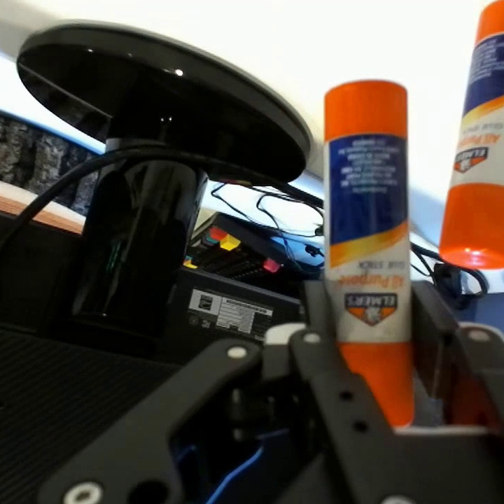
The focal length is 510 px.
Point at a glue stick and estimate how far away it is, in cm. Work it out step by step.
Pixel: (366, 103)
Opposite edges: (327, 254), (409, 252)
Span in the image = sqrt((409 - 327)^2 + (254 - 252)^2) = 82 px
True span: about 2.4 cm
Distance from the camera = focal length * true span / span in the image = 510 * 2.4 / 82 = 14.9 cm
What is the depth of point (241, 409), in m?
0.118
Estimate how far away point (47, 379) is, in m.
0.311
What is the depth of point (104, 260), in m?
0.341
